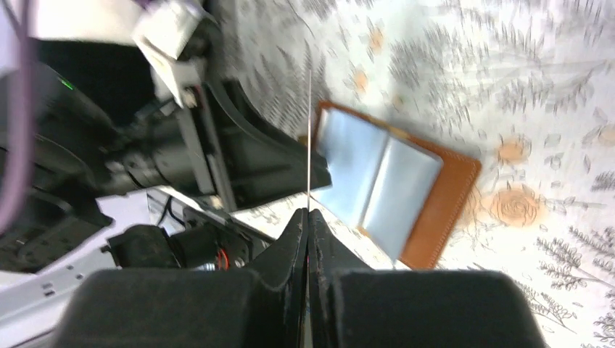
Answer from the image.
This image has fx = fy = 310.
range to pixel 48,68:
0.191 m
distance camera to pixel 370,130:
0.268 m
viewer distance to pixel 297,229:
0.112 m
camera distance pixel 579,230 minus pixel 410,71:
-0.055 m
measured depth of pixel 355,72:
0.277 m
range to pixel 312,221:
0.122 m
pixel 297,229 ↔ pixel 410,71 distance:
0.185 m
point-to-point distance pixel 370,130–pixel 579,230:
0.155 m
